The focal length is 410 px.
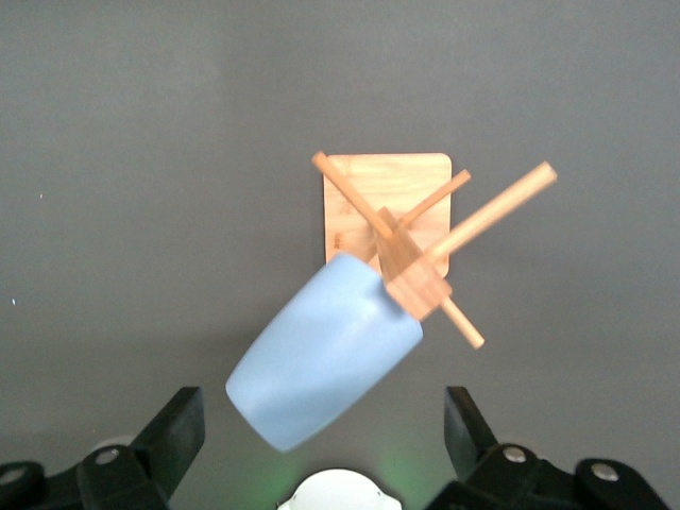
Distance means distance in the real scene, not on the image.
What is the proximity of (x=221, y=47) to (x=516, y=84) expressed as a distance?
367 mm

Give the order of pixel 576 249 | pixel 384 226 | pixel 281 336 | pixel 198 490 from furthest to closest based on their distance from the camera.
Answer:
1. pixel 198 490
2. pixel 576 249
3. pixel 384 226
4. pixel 281 336

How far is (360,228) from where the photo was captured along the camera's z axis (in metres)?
0.532

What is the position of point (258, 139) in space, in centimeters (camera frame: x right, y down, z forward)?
(-10.8, -14.9, 52.5)

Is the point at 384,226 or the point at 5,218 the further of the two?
the point at 5,218

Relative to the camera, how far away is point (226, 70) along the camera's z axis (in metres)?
0.510

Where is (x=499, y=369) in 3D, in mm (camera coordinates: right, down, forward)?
(220, 158, 575)

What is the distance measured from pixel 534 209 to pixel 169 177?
47.9 centimetres

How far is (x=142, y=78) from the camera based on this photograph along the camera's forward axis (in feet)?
1.688

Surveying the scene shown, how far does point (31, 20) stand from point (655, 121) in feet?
2.567

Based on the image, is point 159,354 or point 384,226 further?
point 159,354

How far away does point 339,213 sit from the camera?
1.737 feet

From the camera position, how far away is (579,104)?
0.504m

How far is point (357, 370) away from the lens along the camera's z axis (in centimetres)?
22.7

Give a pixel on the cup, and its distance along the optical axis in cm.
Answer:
(324, 351), 22.3 cm

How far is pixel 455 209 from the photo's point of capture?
0.535 metres

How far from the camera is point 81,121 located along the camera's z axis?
52.7 centimetres

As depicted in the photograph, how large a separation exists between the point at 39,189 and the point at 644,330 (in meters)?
0.842
